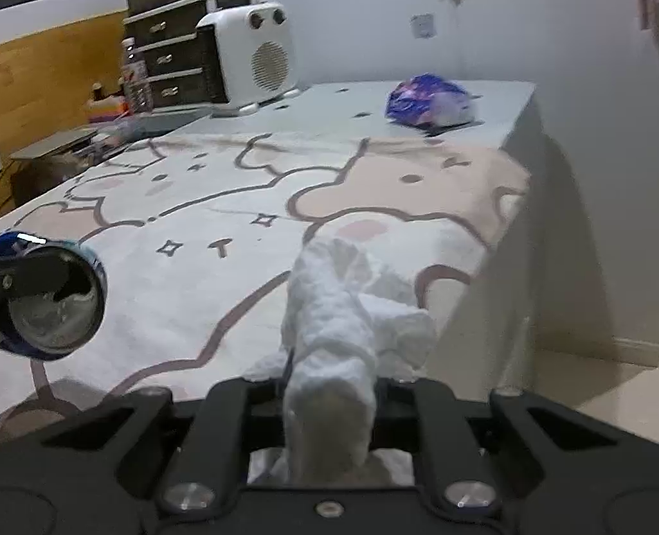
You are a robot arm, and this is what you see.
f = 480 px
Find the depth of the surface at [649, 35].
1: 746 millimetres 2: 474 millimetres
1
Depth reading at the surface at [478, 291]?
1: 1139 millimetres 2: 692 millimetres 3: 1873 millimetres 4: 421 millimetres
4
At what distance from the camera does the surface at [18, 11] appear?
1: 762 millimetres 2: 1069 millimetres
2
